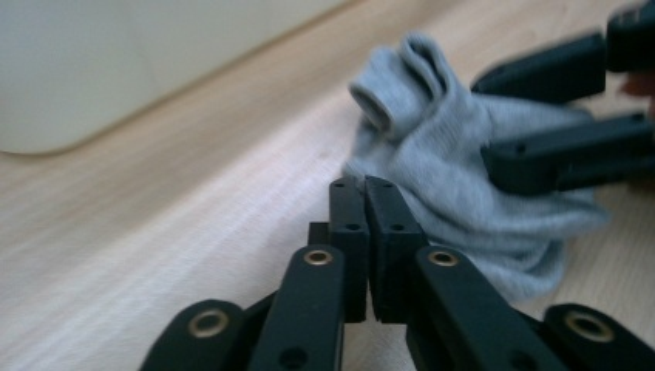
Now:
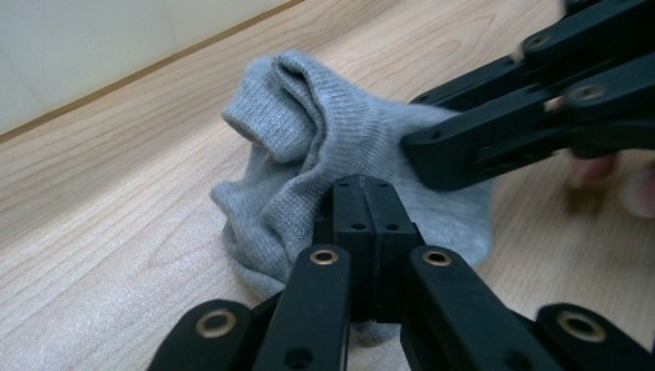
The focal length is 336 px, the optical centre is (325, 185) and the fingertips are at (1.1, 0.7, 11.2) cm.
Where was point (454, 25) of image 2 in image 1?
[527, 16]
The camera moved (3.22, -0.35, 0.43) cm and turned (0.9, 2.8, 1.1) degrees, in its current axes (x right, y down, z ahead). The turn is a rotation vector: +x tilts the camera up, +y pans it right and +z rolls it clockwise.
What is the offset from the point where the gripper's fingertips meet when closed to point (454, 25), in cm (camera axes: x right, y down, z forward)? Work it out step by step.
Match in image 1: (527, 16)
Lens distortion: small
Corrected for the turn = (527, 16) rotated by (-0.9, -2.8, -1.1) degrees = (501, 23)
Shift in x = 501 - 454 = 47 px
Pixels from centre = 501 - 325 = 176 px
Depth = (focal length · move right - pixels from centre · move ahead) / shift = (336 · 3.22 - 176 · 0.43) / 47 = (1081.92 - 75.68) / 47 = 1006.24 / 47 = 21.4 cm
Right of the camera = (x - centre x) · depth / focal length = (454 - 325) · 21.4 / 336 = 8.2 cm
Down from the camera = (y - centre y) · depth / focal length = (25 - 185) · 21.4 / 336 = -10.2 cm
From the fingertips = (right, down, depth) - fingertips = (8.2, -10.2, 21.4) - (1.1, 0.7, 11.2) = (7.1, -10.9, 10.2) cm
Between the fingers? no
